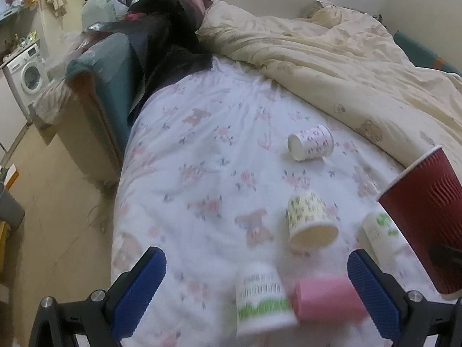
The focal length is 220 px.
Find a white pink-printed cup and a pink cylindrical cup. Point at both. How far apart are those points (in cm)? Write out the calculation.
White pink-printed cup: pixel (311, 142), depth ≈ 37.4 cm
Pink cylindrical cup: pixel (328, 299), depth ≈ 21.3 cm
Gap in the image plane ≈ 21.1 cm
Depth gap = 37.4 - 21.3 = 16.1 cm
Total distance = √(gap in the image plane² + depth gap²) = √(21.1² + 16.1²) = 26.5 cm
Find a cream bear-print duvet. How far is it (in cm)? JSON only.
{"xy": [377, 79], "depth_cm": 56.9}
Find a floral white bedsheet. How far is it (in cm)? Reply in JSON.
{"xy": [199, 174], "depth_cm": 35.8}
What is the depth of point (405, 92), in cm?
53.7
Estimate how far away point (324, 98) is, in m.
0.481
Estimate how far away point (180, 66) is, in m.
0.609
